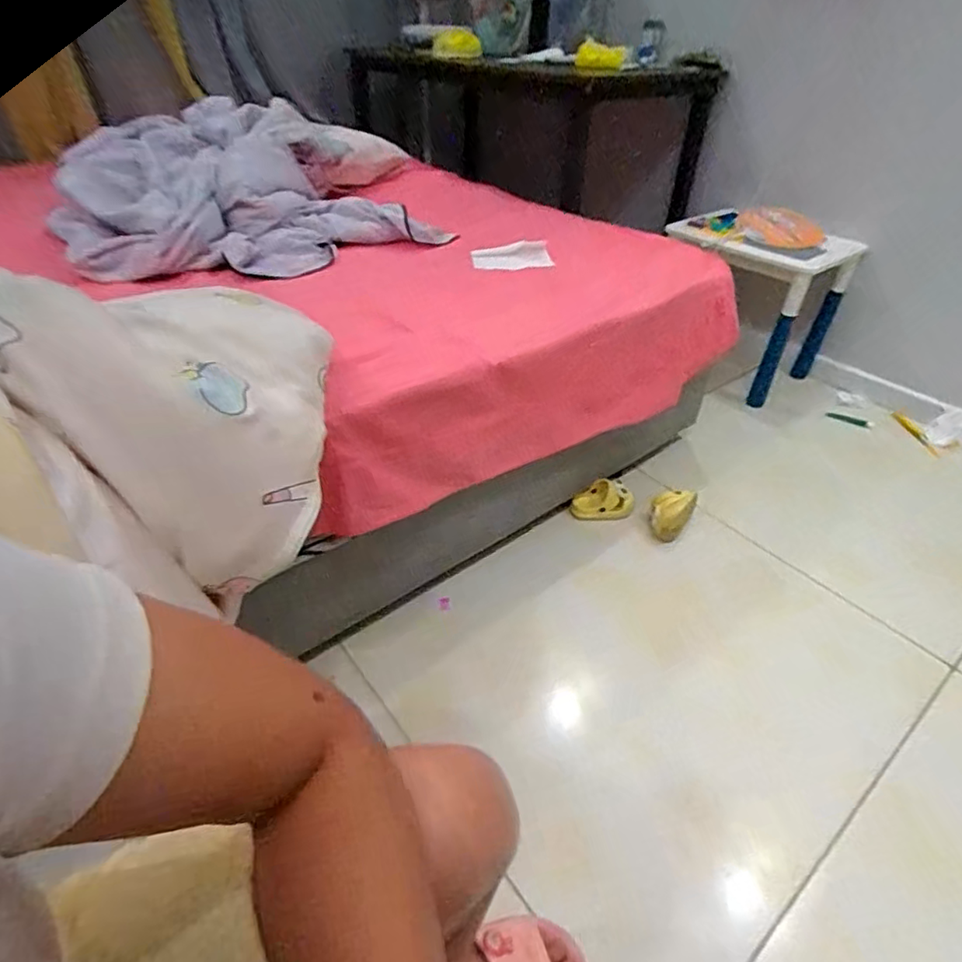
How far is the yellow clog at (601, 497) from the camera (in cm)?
125.7
